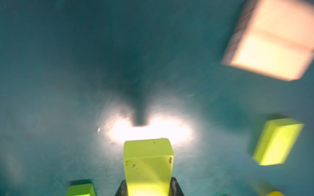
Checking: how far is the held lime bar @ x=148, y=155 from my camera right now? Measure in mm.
76
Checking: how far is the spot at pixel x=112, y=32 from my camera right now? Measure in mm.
111
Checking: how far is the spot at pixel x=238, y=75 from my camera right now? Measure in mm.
148
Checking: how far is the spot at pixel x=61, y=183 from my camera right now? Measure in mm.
150
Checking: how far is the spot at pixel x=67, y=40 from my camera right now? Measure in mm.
106
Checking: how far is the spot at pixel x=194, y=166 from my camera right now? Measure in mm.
182
